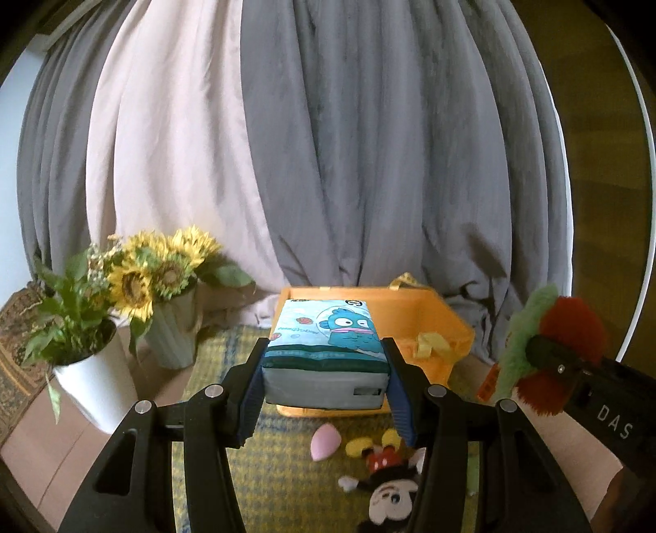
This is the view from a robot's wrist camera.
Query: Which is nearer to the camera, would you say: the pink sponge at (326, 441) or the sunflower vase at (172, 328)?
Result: pink sponge
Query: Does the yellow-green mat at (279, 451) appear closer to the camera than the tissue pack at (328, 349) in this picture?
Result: No
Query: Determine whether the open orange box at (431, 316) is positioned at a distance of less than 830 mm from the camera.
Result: Yes
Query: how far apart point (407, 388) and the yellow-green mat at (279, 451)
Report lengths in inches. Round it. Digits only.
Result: 12
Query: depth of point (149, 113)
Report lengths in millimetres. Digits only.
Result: 366
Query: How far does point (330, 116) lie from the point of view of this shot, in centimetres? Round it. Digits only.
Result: 40
